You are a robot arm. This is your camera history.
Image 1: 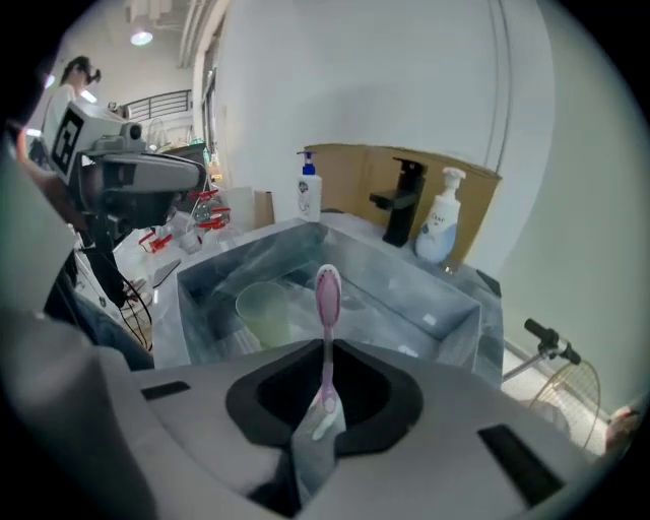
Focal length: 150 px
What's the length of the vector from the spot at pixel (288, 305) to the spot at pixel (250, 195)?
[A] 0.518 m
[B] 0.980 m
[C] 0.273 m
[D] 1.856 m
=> [B]
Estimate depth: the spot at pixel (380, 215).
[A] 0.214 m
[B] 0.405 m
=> [B]
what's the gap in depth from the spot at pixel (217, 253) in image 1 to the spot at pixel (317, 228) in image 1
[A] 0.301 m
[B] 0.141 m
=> [B]
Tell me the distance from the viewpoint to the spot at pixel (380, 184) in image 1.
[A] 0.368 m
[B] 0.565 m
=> [A]
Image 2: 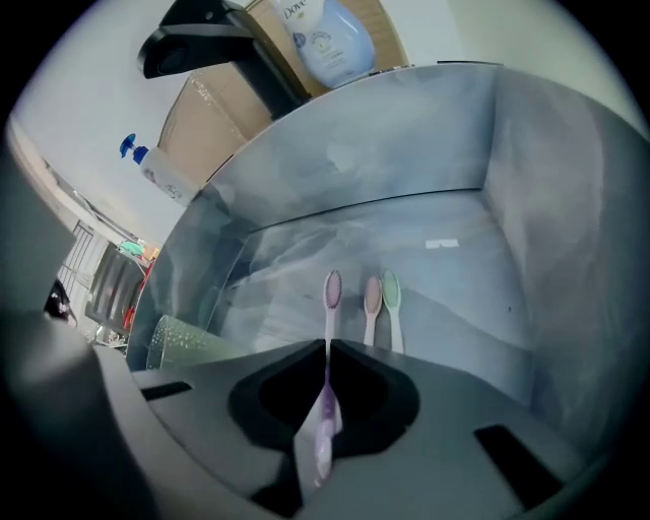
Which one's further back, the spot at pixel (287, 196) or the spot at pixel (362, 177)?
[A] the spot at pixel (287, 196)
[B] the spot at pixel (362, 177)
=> [A]
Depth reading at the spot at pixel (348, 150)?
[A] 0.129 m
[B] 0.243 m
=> [A]
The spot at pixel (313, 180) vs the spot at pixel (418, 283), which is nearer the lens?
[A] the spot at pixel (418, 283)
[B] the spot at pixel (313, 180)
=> [A]
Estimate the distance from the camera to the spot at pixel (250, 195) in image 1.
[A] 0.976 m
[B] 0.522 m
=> [A]
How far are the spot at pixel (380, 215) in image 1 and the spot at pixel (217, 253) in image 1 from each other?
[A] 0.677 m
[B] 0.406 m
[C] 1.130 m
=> [B]
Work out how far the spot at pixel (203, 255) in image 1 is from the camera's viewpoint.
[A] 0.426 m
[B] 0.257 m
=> [B]
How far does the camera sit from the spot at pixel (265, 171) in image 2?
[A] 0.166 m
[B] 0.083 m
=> [A]
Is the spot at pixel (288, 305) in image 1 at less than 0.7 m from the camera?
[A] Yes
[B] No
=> [A]
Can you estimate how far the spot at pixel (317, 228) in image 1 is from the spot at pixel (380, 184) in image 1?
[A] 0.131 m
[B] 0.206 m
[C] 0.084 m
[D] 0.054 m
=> [B]
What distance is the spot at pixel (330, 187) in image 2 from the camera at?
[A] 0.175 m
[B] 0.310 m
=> [A]
